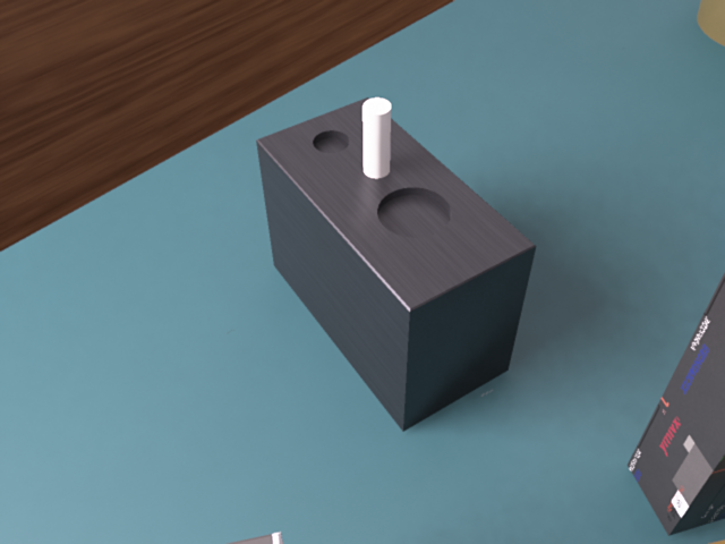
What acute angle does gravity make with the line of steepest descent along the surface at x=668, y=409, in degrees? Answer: 0 deg
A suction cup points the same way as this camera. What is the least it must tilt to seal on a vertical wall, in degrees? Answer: 47 deg
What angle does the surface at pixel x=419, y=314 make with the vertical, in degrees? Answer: 0 deg
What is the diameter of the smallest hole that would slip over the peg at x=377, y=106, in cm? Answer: 1 cm
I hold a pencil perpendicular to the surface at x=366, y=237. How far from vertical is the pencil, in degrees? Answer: 0 deg
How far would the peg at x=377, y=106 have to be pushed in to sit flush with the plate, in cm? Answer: 3 cm
